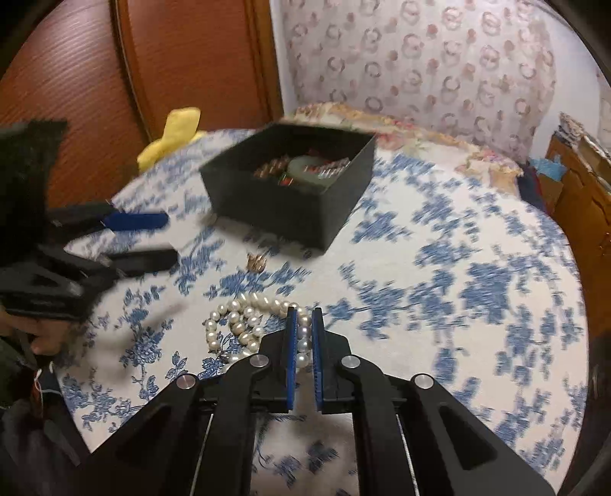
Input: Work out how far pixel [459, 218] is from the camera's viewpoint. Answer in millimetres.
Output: 202 mm
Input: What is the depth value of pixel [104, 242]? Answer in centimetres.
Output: 23.1 cm
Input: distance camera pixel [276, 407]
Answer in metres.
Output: 0.067 m
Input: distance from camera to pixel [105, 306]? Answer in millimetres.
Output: 167 mm
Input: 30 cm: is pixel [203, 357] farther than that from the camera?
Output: No
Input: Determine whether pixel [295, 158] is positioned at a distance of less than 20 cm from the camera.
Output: No
